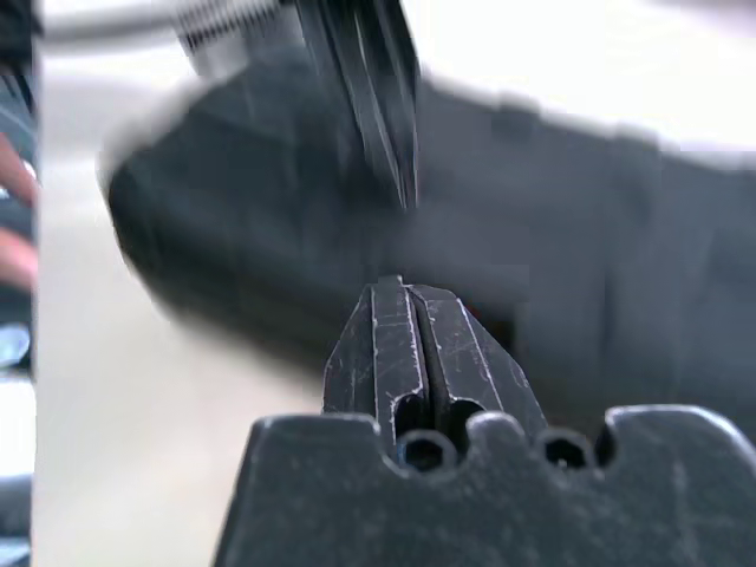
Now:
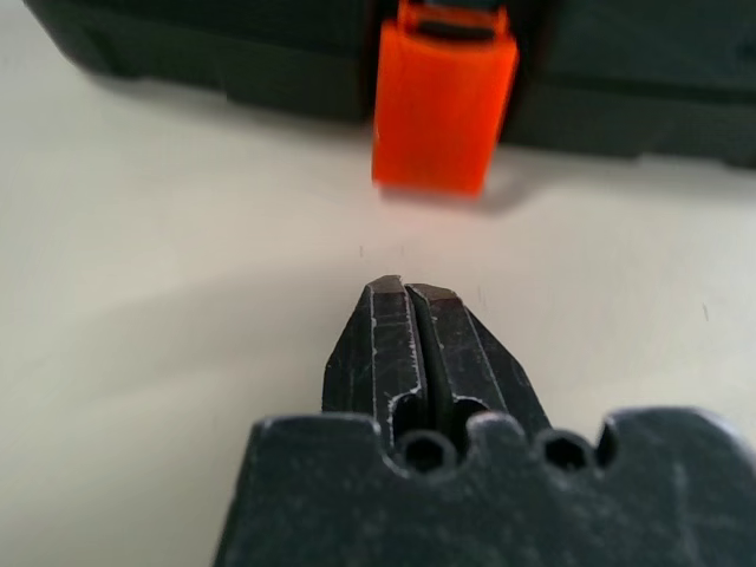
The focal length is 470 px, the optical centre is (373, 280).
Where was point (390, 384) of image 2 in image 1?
on the gripper
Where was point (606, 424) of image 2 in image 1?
on the gripper
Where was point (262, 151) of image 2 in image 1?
[271, 394]
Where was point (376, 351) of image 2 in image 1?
on the gripper
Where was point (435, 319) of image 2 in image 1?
on the gripper
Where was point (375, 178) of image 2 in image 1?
hidden
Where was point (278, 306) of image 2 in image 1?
hidden
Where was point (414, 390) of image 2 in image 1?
on the gripper
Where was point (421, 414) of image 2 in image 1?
on the gripper
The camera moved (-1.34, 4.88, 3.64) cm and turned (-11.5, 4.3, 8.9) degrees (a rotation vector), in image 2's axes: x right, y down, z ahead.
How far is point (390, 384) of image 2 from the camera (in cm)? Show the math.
Same point in image 1: it moves with the camera, so can't triangulate
Estimated depth ≈ 6.5 cm
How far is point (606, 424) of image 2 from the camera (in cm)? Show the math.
Same point in image 1: it moves with the camera, so can't triangulate
Estimated depth ≈ 6.1 cm
